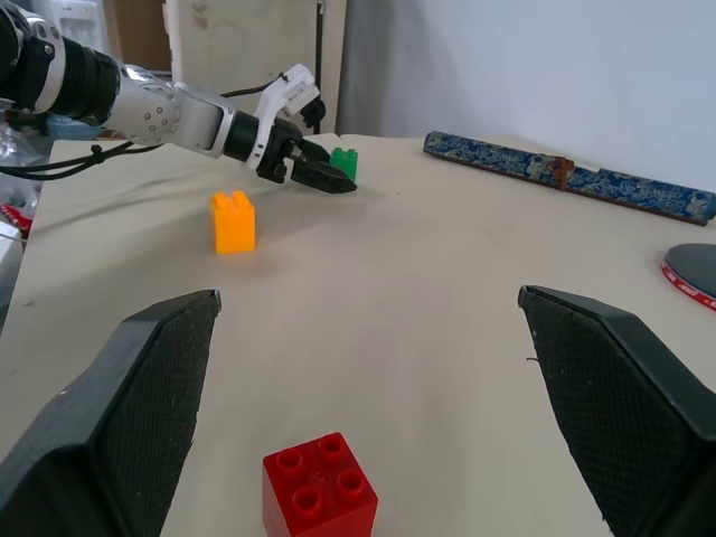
does the spot at (604, 386) sit closer to the lens than the red block at pixel (322, 487) does yes
the spot at (140, 402) vs the spot at (132, 294), which is further away spot at (132, 294)
Please report the distance between the lens and the spot at (657, 405). Measure in inches. Just the number. 2.4
Tell me the distance between the camera and the spot at (99, 410). Measure in inches. Just the number. 2.3
How far away from the viewer does the spot at (271, 509) sit? Measure in inches. Just the number. 6.0
